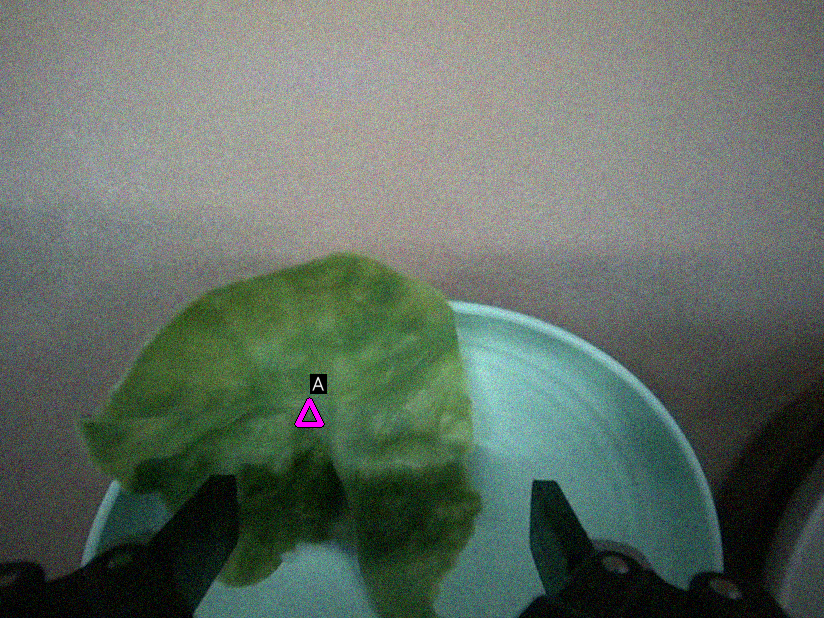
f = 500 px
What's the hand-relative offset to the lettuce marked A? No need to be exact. left: 2 cm, then up: 3 cm, then back: 2 cm
